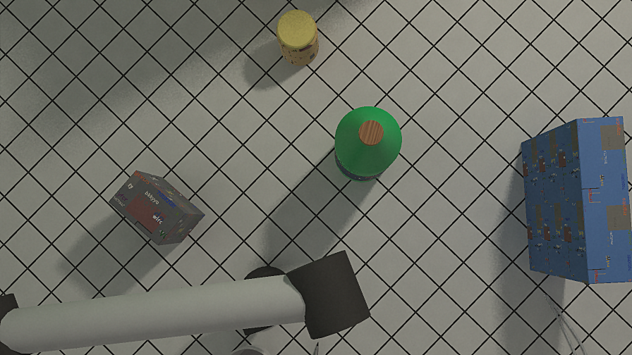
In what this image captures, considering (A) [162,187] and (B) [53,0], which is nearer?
(A) [162,187]

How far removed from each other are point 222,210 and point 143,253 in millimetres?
144

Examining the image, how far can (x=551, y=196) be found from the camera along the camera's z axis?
1081mm

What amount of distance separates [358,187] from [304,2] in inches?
12.37

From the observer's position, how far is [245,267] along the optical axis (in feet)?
4.062

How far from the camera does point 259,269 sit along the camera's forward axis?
1.204 m

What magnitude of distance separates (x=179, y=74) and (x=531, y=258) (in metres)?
0.634

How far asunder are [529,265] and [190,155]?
1.872ft

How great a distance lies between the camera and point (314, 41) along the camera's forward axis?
115.0 cm

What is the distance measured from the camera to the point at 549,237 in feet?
3.630

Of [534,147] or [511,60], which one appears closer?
[534,147]

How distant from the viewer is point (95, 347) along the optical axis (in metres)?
1.236

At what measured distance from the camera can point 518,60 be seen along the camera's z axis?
49.12 inches

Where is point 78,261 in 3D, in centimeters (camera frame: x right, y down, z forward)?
(-38.2, 13.6, 124.5)

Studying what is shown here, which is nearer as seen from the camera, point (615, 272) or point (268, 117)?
point (615, 272)

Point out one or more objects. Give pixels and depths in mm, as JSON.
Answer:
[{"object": "jar", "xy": [298, 37], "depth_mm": 1131}, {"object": "box", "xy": [156, 208], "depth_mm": 1078}, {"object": "bottle", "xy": [366, 143], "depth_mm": 933}]

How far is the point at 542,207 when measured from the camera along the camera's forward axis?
1.132 metres

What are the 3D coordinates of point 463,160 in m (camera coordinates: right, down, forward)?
(0.237, -0.028, 1.240)
